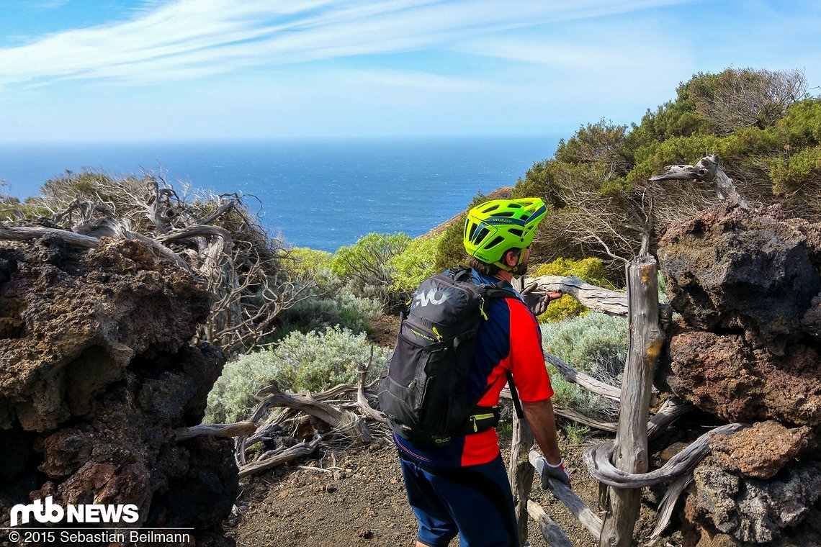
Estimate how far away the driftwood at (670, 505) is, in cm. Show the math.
Opposite edges: (689, 470), (649, 544)
Physical size ≈ 43.3 cm
Size in pixels = √((689 - 649)² + (544 - 470)²) = 84 px
Focal length ≈ 590 px
Depth = focal length × physical size / size in pixels = 590 × 43.3 / 84 = 304.1 cm
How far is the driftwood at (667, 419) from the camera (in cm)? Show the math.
Opposite edges: (647, 437), (689, 404)
Physical size ≈ 29.2 cm
Size in pixels = √((689 - 647)² + (437 - 404)²) = 53 px
Depth = focal length × physical size / size in pixels = 590 × 29.2 / 53 = 325.1 cm
